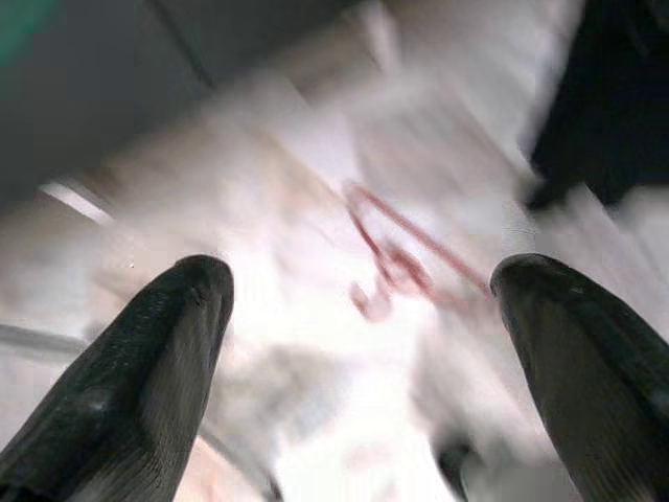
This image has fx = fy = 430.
Tell me the distance from the viewpoint to the spot at (250, 119).
1. 154 mm
2. 519 mm
3. 283 mm
4. 953 mm
4.
Tell me the distance from the viewpoint to the spot at (414, 382).
1. 1286 mm
2. 700 mm
2.
Tell me the distance from the viewpoint to the spot at (281, 365).
1. 3059 mm
2. 758 mm
3. 1921 mm
4. 1206 mm
2.
Tell me the distance from the viewpoint to the spot at (392, 266).
1. 514 mm
2. 781 mm
3. 1186 mm
4. 339 mm
2.
